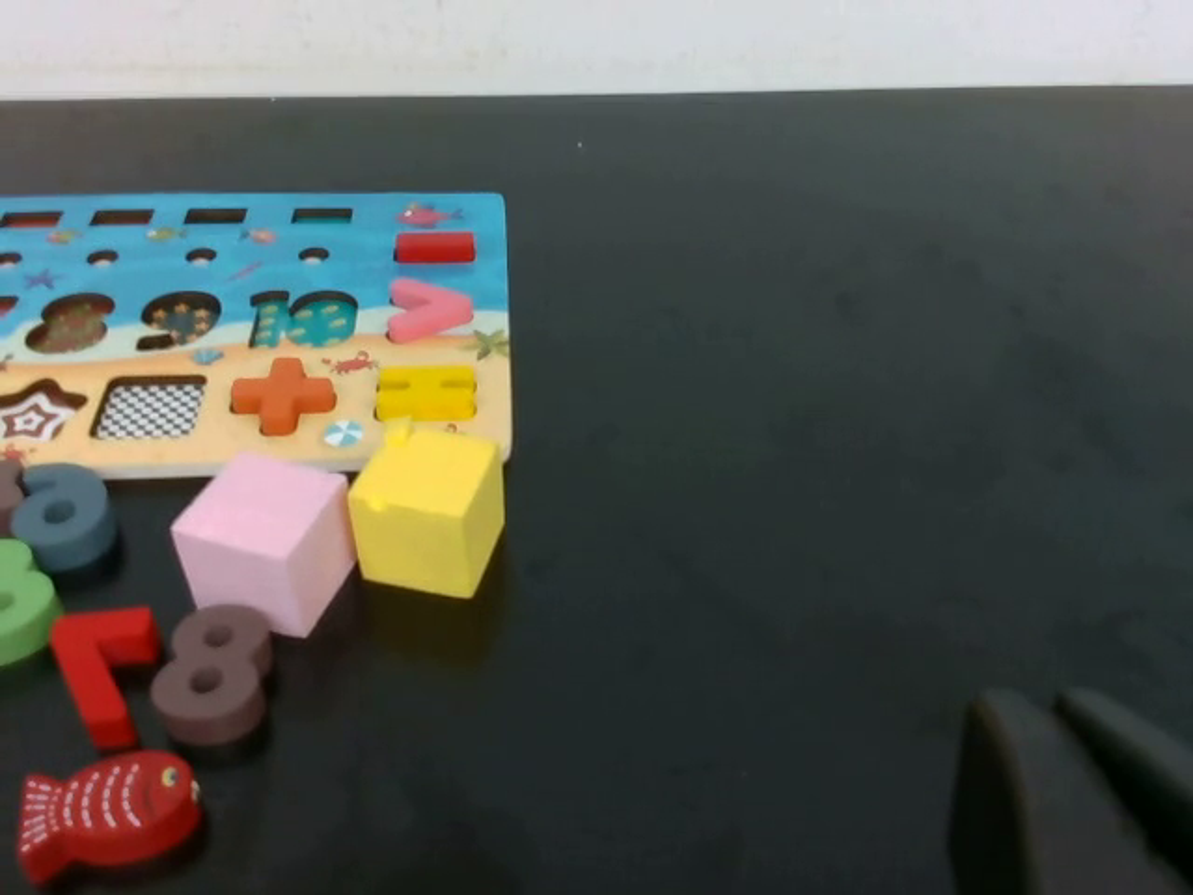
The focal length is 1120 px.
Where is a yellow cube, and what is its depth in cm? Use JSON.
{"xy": [429, 495], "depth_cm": 33.5}
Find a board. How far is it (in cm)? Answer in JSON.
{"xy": [146, 302], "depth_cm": 45.5}
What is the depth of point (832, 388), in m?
0.44
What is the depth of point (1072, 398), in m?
0.44
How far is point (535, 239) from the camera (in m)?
0.51
